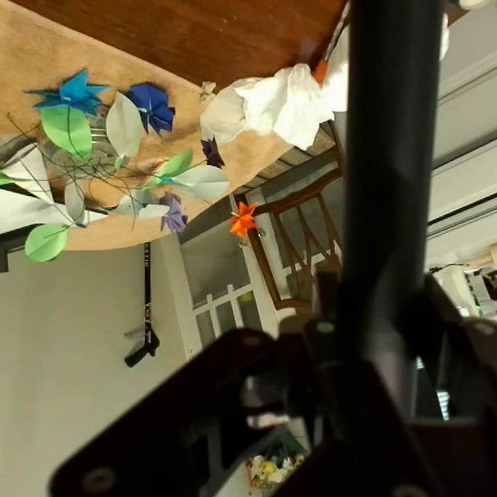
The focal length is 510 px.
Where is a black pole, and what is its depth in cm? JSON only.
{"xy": [398, 25], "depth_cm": 12.5}
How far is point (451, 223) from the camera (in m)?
1.595
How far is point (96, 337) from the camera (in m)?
2.081
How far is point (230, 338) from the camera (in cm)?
11.9
